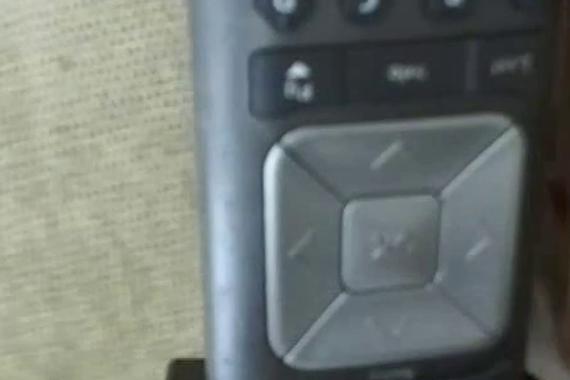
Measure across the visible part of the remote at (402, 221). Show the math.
Physical span: about 4.7 cm
Edges: (203, 221), (531, 221)
Apparent span = 531 - 203 = 328 px
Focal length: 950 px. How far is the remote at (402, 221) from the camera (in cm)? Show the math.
Distance from the camera = focal length * physical span / apparent span = 950 * 4.7 / 328 = 13.6 cm
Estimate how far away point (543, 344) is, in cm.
43.5
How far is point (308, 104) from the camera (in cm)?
12.8
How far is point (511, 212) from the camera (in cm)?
13.6
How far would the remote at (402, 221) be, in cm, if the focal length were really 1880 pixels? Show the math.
Distance from the camera = focal length * physical span / apparent span = 1880 * 4.7 / 328 = 26.9 cm
